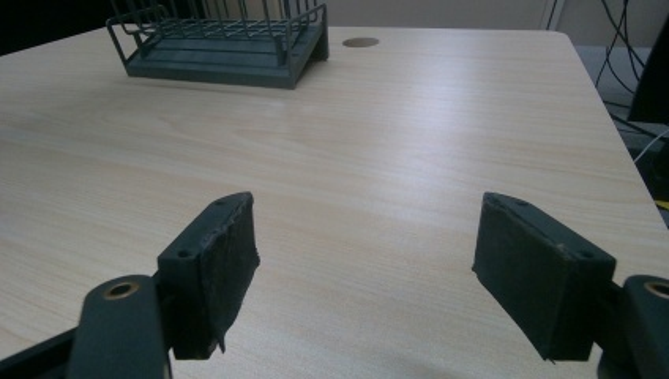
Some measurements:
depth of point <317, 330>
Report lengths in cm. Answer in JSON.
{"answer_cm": 15.0}
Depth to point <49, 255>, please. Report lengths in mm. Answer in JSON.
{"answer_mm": 194}
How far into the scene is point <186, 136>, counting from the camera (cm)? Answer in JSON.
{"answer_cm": 29.4}
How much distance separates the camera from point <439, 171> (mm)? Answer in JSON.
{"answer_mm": 236}
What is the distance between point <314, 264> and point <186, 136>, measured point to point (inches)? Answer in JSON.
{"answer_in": 7.2}
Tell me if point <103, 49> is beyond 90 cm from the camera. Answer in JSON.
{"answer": false}
